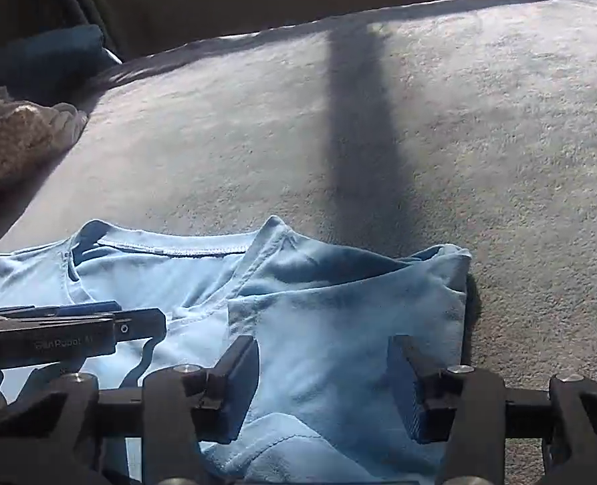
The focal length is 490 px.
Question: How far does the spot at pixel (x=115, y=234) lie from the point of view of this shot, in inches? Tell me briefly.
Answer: The depth is 17.3 inches.

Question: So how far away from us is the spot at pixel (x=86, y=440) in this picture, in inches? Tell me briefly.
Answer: Depth: 2.9 inches.

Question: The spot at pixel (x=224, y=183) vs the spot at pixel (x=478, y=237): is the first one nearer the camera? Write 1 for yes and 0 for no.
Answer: 0

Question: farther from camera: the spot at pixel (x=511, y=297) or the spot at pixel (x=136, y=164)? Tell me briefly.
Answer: The spot at pixel (x=136, y=164), it's more distant.

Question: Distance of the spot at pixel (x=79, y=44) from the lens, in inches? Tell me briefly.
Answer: Roughly 36.6 inches from the viewpoint.

